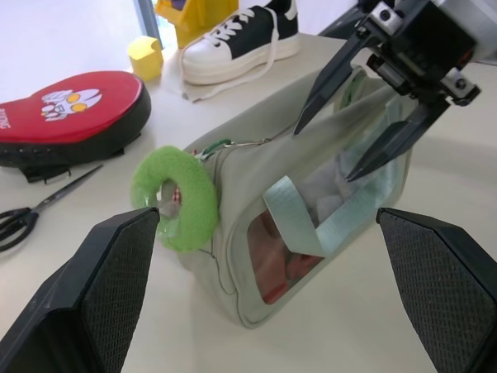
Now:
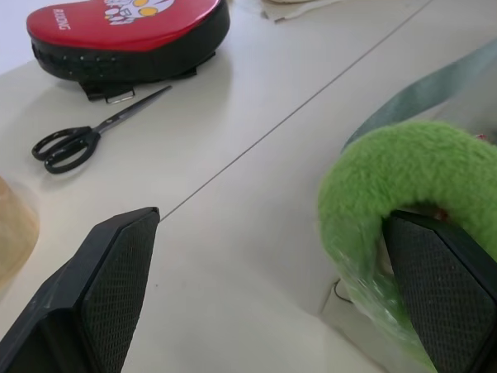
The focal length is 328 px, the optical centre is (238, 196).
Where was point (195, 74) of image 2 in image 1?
[123, 153]
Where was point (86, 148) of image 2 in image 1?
[25, 227]
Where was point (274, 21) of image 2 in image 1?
[192, 102]
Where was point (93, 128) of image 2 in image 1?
[32, 208]
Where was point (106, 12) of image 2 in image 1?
[43, 109]
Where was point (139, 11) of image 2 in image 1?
[72, 107]
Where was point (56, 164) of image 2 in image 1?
out of view
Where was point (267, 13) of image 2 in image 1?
[187, 94]
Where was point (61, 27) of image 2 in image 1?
[2, 126]
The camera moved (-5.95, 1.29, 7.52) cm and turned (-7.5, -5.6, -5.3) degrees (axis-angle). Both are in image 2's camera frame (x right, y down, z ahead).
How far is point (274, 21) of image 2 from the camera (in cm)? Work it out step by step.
Match in image 1: (192, 102)
Lens distortion: small
With the camera's turn undone = (192, 102) rotated by (7.5, 5.6, 5.3) degrees = (234, 52)
Parallax in x = 234 − 274 = -40 px
Pixels from centre = 234 − 238 = -4 px
Depth = (focal length × move right − pixels from centre × move ahead) / parallax = (328 × (-5.95) − (-4) × 7.52) / (-40) = (-1951.6 − (-30.08)) / (-40) = -1921.52 / (-40) = 48.0 cm
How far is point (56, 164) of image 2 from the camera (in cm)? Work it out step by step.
Match in image 1: out of view, so can't triangulate
Depth ≈ 32.7 cm
